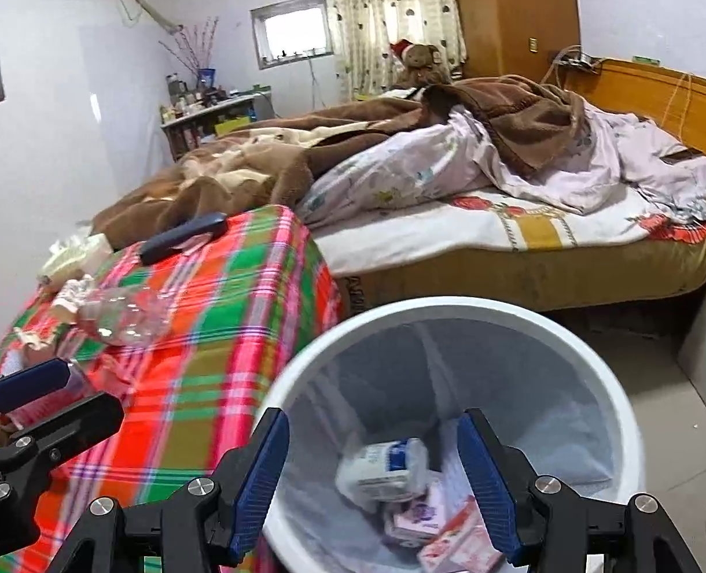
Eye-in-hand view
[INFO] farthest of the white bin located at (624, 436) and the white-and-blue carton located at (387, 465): The white-and-blue carton
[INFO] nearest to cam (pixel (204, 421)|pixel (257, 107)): Pixel (204, 421)
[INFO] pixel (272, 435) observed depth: 98 mm
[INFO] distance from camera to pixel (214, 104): 2149 mm
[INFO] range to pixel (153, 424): 228 mm
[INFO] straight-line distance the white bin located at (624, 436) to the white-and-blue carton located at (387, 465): 176 mm
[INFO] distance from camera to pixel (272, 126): 1554 mm
